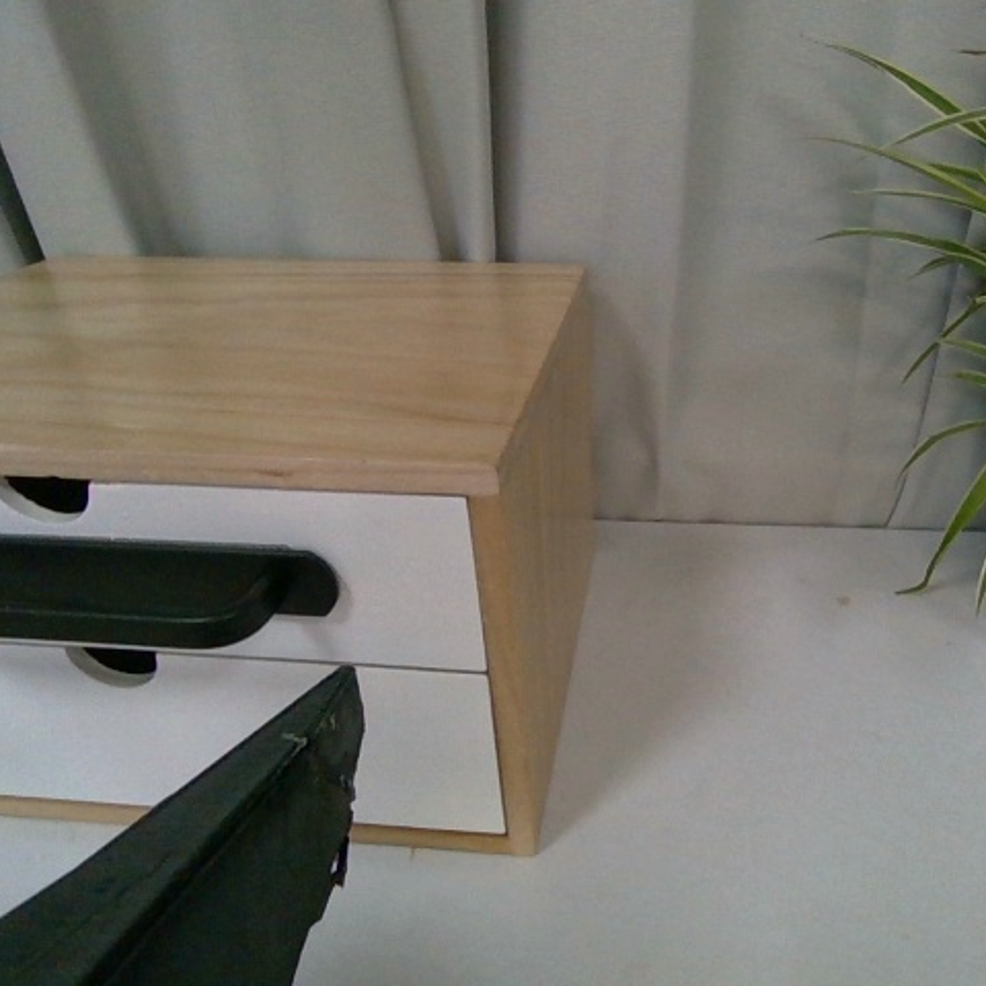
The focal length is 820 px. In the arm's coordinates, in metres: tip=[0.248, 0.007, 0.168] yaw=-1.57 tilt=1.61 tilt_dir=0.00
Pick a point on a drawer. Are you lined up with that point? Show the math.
Drawer: pixel (401, 576)
Where the gripper would land, going straight down: below the picture
Error right in the picture ≈ -0.087 m
Error up in the picture ≈ 0.172 m
Picture right, in the arm's axes = (cos(yaw), sin(yaw)) = (cos(-1.57), sin(-1.57)) = (0.001, -1.000)
Picture up, in the arm's axes = (-sin(yaw), cos(yaw)) = (1.000, 0.001)
Move = error right × picture right + error up × picture up = -0.087 × (0.001, -1.000) + 0.172 × (1.000, 0.001) = (0.172, 0.087) m
New position = tip + move = (0.248, 0.007) + (0.172, 0.087) = (0.420, 0.094) m
Length of the move = √(0.172² + 0.087²) = 0.193 m
Lined up (within 0.02 m)? 0.193 ≥ 0.02, so no
